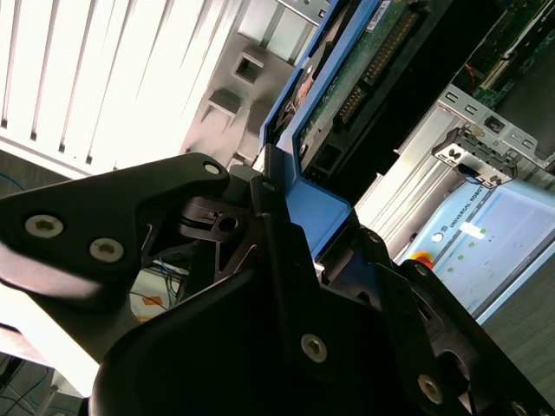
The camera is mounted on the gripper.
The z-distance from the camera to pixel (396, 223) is 55.9 cm.
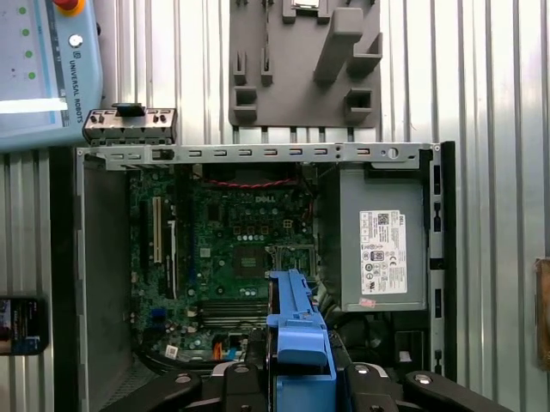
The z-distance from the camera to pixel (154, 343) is 44.2 cm.
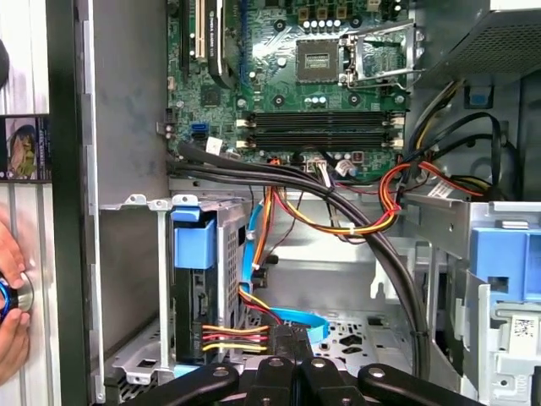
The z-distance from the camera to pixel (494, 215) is 18.5 cm.
